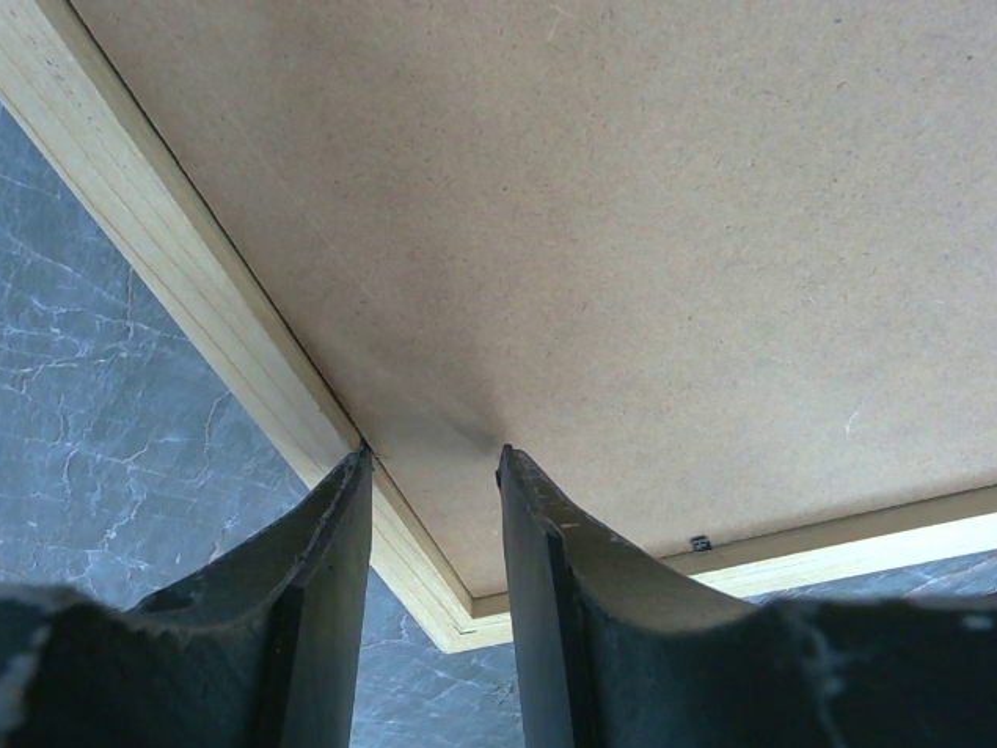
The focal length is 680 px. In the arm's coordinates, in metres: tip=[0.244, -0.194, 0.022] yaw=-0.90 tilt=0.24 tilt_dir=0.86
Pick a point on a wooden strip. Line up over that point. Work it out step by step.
Wooden strip: pixel (21, 38)
Where the gripper would land: (438, 441)
Error right in the image ≈ -0.058 m
Error up in the image ≈ 0.086 m
Image right, in the arm's axes = (cos(yaw), sin(yaw)) = (cos(-0.90), sin(-0.90)) = (0.622, -0.783)
Image up, in the arm's axes = (-sin(yaw), cos(yaw)) = (0.783, 0.622)
Move = error right × image right + error up × image up = -0.058 × (0.622, -0.783) + 0.086 × (0.783, 0.622) = (0.031, 0.099) m
Target = tip + move = (0.244, -0.194) + (0.031, 0.099) = (0.275, -0.095) m
Length of the move = √(0.031² + 0.099²) = 0.104 m
Lined up already (within 0.02 m)? 0.104 ≥ 0.02, so no
